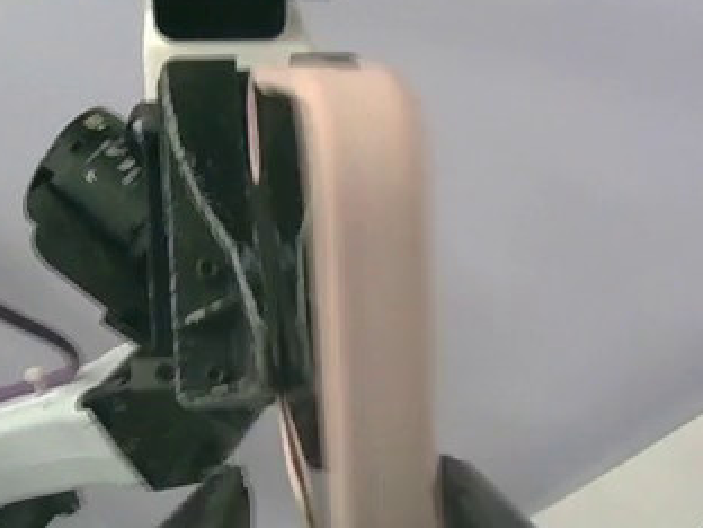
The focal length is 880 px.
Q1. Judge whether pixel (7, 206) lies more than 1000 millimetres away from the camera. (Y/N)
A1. N

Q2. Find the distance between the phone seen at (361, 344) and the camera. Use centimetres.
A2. 9.9 centimetres

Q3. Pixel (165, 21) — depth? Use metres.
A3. 0.287 metres

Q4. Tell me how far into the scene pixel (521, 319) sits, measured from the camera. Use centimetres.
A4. 81.0 centimetres

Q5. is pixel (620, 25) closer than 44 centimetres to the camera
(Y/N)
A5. N

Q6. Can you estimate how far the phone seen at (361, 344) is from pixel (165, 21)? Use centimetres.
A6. 21.4 centimetres

